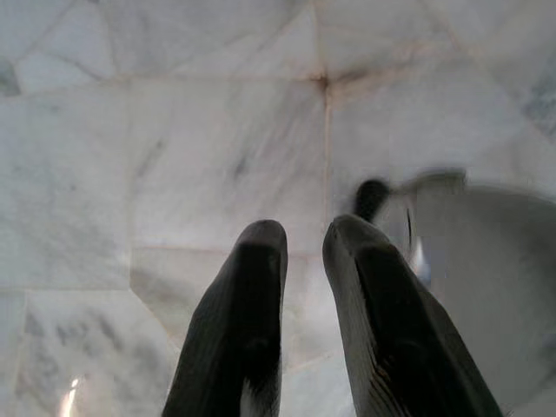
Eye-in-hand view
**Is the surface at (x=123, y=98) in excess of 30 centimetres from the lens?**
yes

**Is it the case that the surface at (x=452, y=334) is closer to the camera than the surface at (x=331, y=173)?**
yes

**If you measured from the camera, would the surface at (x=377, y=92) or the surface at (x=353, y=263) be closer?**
the surface at (x=353, y=263)

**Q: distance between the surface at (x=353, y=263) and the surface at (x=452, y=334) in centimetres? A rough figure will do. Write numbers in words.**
two centimetres

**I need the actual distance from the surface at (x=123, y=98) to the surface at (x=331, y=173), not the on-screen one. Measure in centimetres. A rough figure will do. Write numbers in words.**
forty-four centimetres

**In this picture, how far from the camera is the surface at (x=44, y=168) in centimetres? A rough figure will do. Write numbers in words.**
seventy-four centimetres

